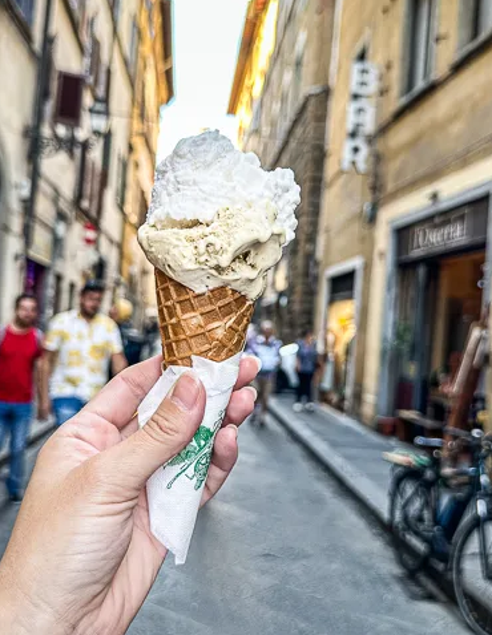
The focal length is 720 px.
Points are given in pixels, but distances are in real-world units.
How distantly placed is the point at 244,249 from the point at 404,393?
1052cm

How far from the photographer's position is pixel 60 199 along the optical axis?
611 inches

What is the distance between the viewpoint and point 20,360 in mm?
6258

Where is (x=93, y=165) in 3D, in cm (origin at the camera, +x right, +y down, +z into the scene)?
(-407, -407, 1908)

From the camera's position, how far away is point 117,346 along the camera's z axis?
6267mm

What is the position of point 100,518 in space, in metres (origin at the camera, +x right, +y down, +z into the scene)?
(-0.33, 0.45, 1.63)

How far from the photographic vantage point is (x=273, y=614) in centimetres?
431

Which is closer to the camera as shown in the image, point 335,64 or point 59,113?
point 59,113

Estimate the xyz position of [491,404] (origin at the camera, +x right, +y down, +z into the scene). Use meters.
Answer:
(2.89, 1.03, 8.44)

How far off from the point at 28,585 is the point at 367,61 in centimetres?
1526

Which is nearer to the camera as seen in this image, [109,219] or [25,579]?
[25,579]

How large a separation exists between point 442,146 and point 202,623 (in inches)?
326

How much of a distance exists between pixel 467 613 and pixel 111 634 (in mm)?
3408

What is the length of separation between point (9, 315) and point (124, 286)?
19622 millimetres

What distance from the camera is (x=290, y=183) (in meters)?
2.09

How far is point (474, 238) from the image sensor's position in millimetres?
9362

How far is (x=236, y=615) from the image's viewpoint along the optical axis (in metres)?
4.25

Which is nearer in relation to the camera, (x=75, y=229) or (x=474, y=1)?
(x=474, y=1)

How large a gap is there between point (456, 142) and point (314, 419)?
6.53 m

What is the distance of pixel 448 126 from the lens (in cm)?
1025

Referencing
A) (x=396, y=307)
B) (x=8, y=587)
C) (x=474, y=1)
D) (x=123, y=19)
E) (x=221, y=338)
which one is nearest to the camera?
(x=8, y=587)

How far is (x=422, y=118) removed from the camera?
1134 centimetres

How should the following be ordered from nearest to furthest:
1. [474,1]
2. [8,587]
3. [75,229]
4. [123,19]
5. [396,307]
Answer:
[8,587], [474,1], [396,307], [75,229], [123,19]
